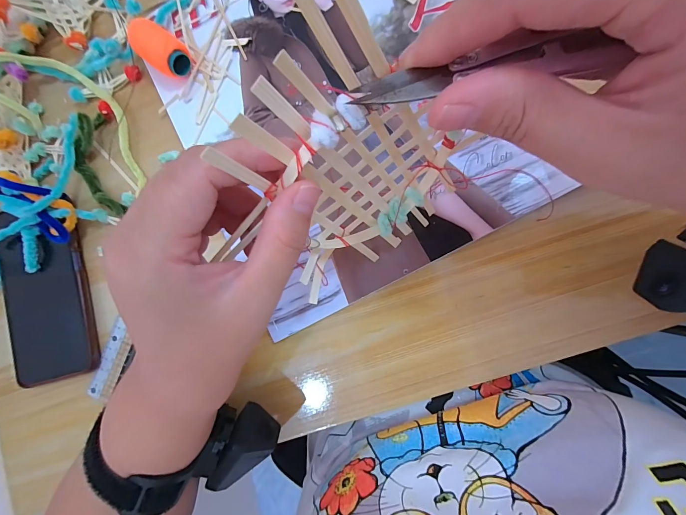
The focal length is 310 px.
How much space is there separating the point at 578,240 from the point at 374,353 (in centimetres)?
17.9

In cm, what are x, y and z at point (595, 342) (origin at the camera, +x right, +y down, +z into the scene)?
(19.0, 6.3, 22.8)

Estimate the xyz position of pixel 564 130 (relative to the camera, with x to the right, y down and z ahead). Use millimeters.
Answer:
(66, -38, 91)

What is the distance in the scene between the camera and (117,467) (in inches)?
6.60

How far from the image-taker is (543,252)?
0.769 ft

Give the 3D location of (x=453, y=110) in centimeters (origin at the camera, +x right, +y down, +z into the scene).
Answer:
(3.5, -4.6, 9.6)

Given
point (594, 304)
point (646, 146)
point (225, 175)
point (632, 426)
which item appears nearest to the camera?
point (646, 146)

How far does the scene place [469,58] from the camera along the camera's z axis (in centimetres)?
10.5

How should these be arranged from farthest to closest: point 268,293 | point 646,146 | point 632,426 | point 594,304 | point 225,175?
point 594,304, point 632,426, point 268,293, point 225,175, point 646,146

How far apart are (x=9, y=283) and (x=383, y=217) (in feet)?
1.162

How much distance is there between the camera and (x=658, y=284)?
0.511 feet

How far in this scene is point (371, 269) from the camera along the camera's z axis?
248mm

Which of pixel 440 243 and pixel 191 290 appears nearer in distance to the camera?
pixel 191 290

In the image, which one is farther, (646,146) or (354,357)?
(354,357)

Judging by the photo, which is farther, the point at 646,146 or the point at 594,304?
the point at 594,304

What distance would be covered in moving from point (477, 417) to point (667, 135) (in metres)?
0.191

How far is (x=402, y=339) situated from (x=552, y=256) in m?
0.132

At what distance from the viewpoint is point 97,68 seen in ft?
0.949

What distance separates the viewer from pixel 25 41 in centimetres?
29.1

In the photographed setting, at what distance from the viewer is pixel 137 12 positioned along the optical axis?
275 millimetres

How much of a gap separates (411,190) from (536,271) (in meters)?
0.124

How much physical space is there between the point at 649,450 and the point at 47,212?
1.465 feet

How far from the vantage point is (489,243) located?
0.239 m
